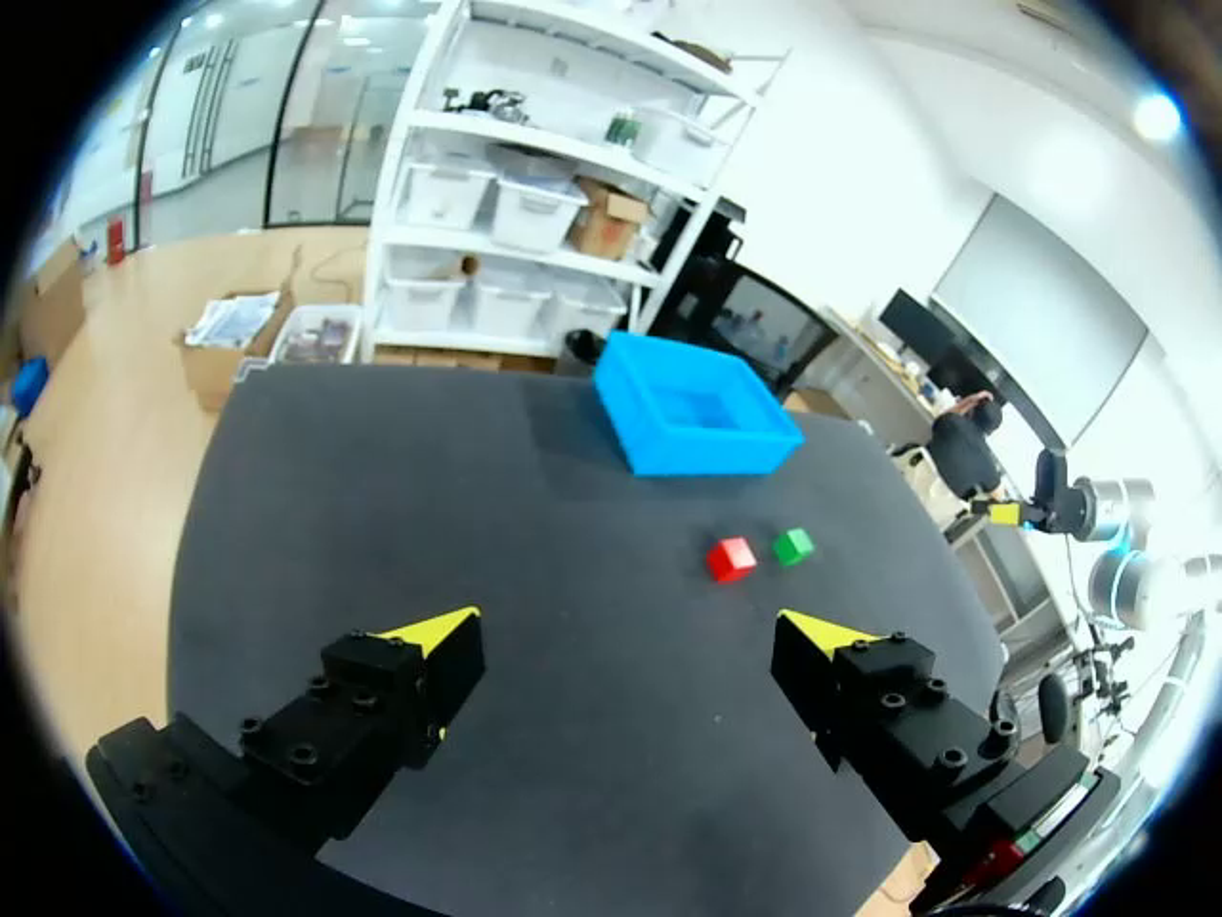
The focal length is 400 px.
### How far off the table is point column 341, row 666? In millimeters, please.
178

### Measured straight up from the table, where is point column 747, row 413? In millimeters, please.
29

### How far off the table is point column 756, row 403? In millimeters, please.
51

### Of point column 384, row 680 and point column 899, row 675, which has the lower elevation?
point column 384, row 680

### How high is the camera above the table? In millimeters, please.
268

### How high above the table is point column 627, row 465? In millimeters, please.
0

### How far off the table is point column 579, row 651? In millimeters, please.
0

